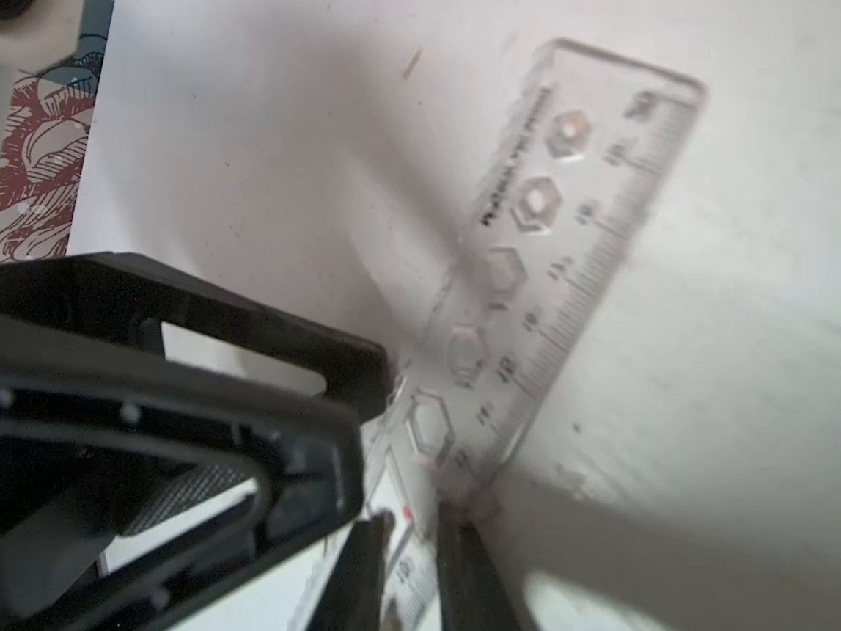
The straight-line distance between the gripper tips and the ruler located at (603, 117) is 8.0 centimetres.
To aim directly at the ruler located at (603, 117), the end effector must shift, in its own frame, up.
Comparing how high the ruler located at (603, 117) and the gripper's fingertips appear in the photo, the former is higher.
